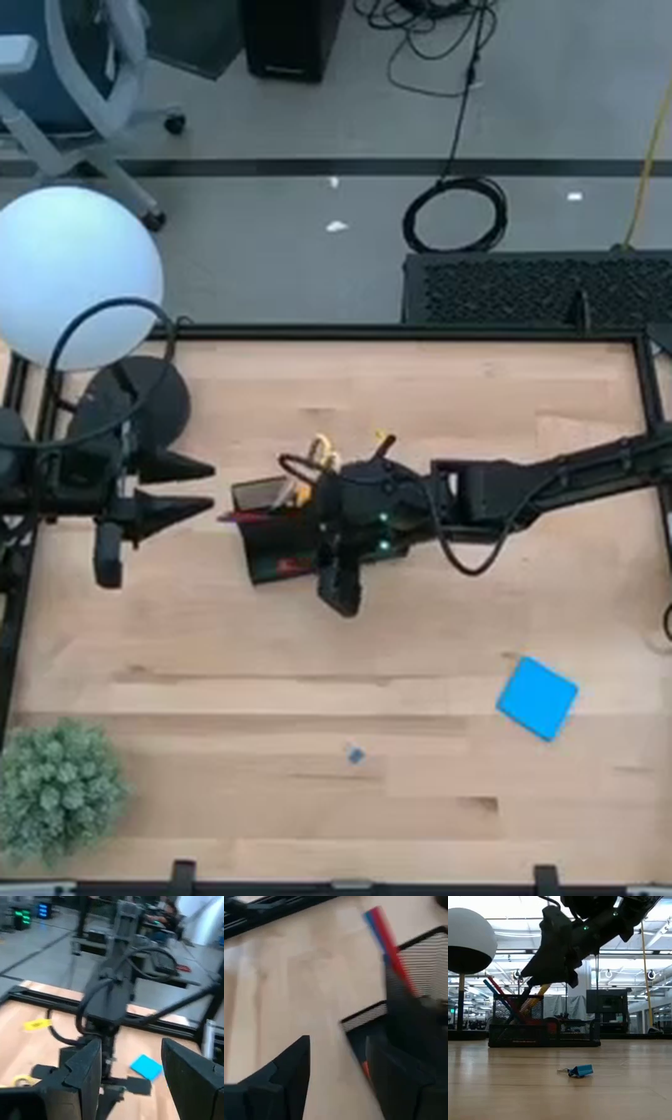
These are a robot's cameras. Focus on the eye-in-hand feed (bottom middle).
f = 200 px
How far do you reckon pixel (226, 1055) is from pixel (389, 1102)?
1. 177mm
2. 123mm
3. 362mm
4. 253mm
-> 4.
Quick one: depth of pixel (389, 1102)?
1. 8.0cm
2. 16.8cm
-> 1.
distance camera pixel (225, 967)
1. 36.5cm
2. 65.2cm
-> 1.
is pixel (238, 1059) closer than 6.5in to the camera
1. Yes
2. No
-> 2.
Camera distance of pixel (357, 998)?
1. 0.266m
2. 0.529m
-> 1.
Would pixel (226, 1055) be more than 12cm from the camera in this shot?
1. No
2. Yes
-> 2.
